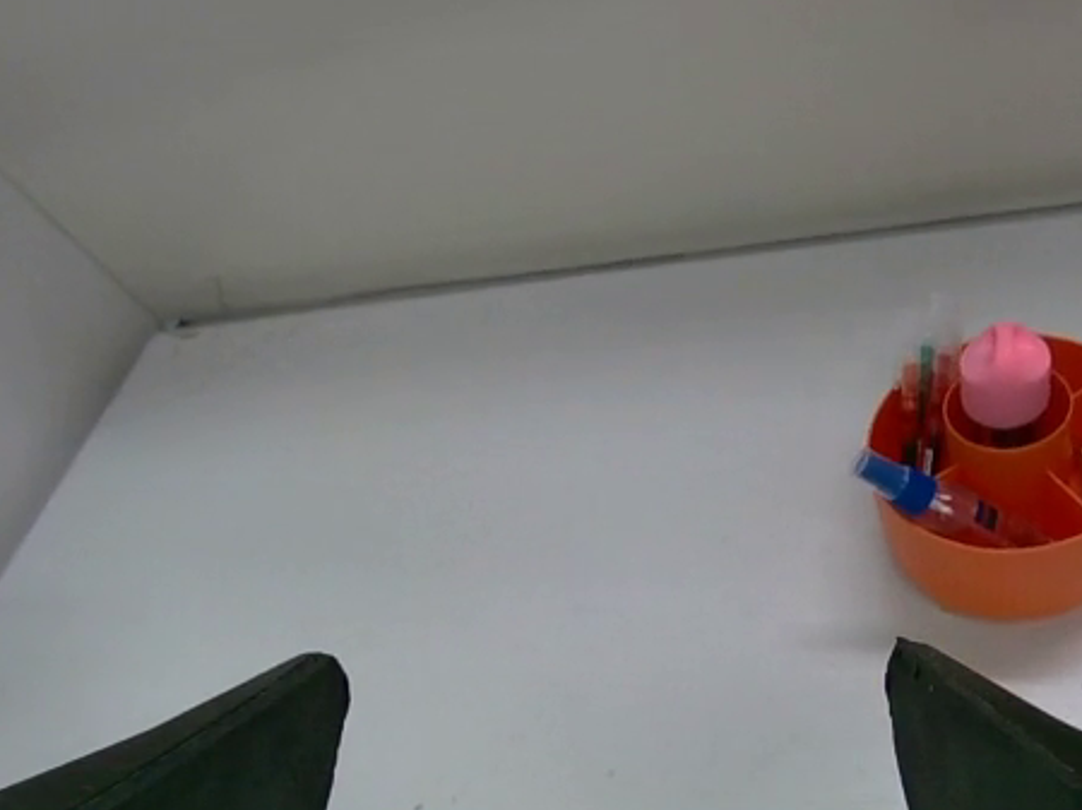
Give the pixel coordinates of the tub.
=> (x=1011, y=554)
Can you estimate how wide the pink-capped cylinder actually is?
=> 4.1 centimeters.
